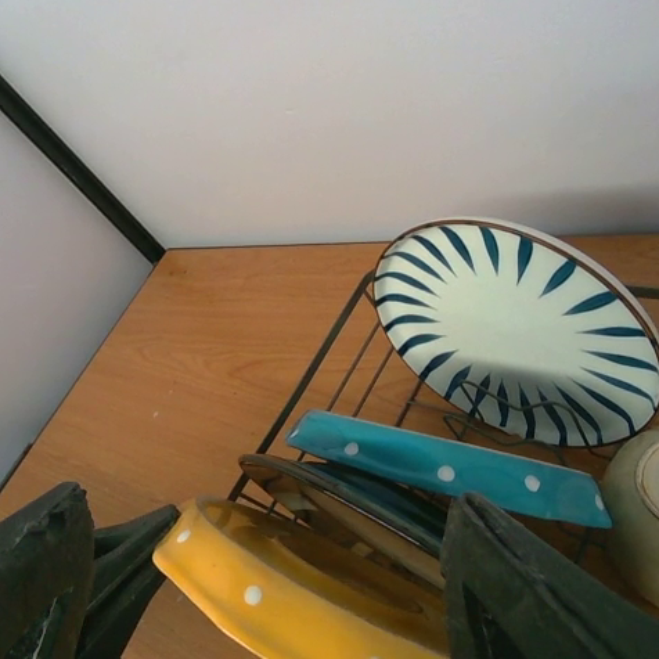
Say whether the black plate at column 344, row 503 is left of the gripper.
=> no
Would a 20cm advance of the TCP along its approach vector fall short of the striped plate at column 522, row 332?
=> yes
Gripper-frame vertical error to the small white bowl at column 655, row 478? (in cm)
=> Move the gripper 13.7cm down.
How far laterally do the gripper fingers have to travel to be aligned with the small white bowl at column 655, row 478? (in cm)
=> Best guess: 21.1cm right.
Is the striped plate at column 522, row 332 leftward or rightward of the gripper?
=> Confirmed: right.
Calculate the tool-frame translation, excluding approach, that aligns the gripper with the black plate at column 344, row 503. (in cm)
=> You'd move 3.3cm right and 10.7cm down.
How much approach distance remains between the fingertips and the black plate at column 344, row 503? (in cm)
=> 10.5cm from the fingertips.
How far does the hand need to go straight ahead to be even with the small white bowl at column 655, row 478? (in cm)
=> Around 15.3cm forward.
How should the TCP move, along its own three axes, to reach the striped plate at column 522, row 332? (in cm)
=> Move 17.0cm right, 10.1cm down and 25.2cm forward.
